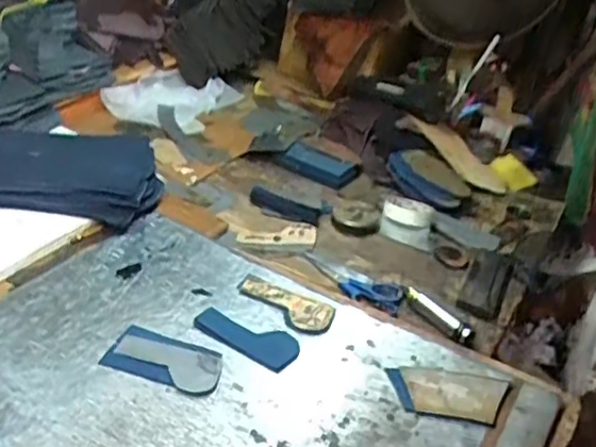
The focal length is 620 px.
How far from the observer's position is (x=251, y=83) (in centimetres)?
143.3

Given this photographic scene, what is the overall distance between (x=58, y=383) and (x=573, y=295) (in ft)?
3.39

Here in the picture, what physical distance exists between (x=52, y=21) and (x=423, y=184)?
30.29 inches

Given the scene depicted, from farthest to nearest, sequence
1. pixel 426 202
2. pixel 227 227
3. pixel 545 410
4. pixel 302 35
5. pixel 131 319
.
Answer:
1. pixel 302 35
2. pixel 426 202
3. pixel 227 227
4. pixel 131 319
5. pixel 545 410

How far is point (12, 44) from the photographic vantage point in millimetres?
1129

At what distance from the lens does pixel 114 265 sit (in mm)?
860

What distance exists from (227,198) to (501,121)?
69.3 cm

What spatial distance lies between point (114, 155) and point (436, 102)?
669 millimetres

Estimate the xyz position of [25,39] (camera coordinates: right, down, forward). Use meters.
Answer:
(-0.496, -0.334, 1.119)

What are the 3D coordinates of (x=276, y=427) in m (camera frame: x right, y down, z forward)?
(-0.023, 0.214, 0.655)

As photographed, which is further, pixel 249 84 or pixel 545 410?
pixel 249 84

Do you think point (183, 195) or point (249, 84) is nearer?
point (183, 195)

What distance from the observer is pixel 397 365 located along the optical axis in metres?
0.74

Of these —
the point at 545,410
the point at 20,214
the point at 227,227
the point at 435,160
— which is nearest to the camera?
the point at 545,410

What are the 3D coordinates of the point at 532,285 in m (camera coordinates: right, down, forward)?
(0.372, 0.099, 1.001)

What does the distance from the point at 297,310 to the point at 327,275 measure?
13.5cm

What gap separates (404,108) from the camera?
52.53 inches

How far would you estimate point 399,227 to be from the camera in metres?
1.03

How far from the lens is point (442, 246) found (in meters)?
1.00

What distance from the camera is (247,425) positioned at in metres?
0.65

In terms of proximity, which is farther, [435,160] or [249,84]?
[249,84]

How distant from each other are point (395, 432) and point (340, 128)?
0.76 m

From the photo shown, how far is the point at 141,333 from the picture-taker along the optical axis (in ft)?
2.45
